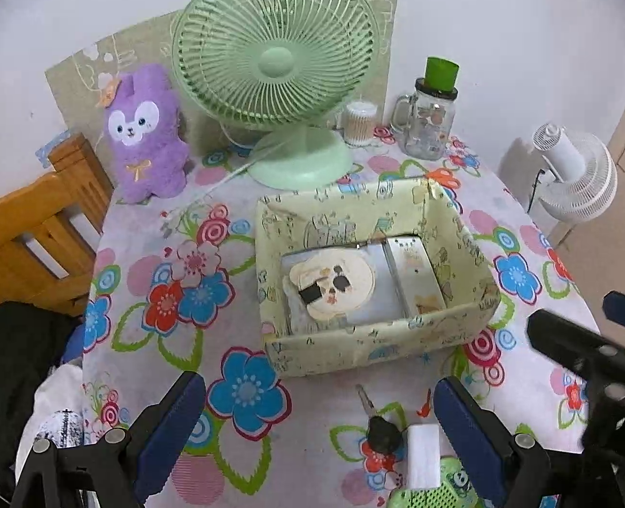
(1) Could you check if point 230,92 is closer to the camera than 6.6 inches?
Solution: no
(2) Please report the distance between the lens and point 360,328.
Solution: approximately 8.0 inches
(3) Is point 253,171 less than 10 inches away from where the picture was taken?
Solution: no
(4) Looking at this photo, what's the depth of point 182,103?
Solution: approximately 17.2 inches
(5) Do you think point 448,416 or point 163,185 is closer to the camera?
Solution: point 448,416
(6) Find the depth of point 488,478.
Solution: approximately 2.1 inches
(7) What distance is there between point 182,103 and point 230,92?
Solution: approximately 9.1 inches
